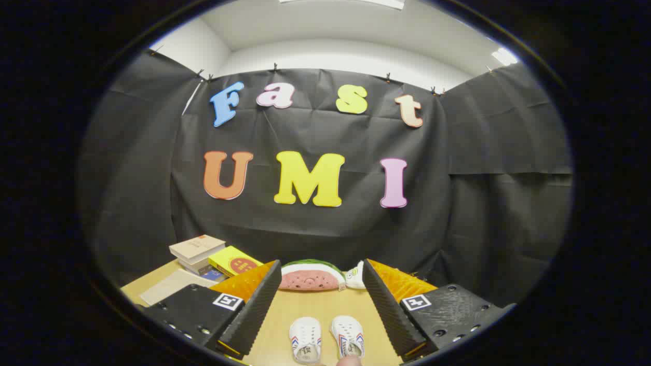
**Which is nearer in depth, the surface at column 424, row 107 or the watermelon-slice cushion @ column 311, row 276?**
The watermelon-slice cushion @ column 311, row 276

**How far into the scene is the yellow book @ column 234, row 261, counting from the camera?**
55.2 cm

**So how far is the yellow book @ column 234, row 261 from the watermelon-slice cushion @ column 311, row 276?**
33.1 cm

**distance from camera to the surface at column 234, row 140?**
89.4 cm

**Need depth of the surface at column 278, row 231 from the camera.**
82.9 cm

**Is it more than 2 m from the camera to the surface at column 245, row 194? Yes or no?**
No

